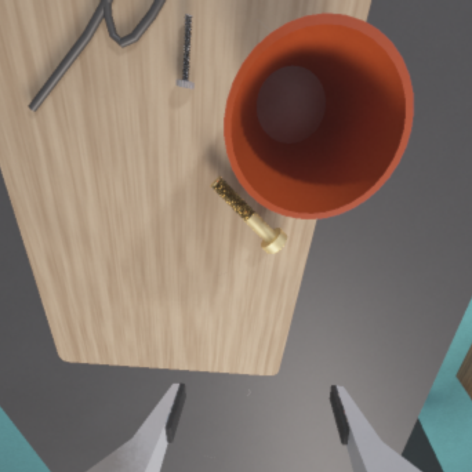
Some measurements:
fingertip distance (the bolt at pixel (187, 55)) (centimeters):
20.2
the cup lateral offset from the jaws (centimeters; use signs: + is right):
4.2
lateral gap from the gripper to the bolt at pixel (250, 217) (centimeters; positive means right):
-0.7
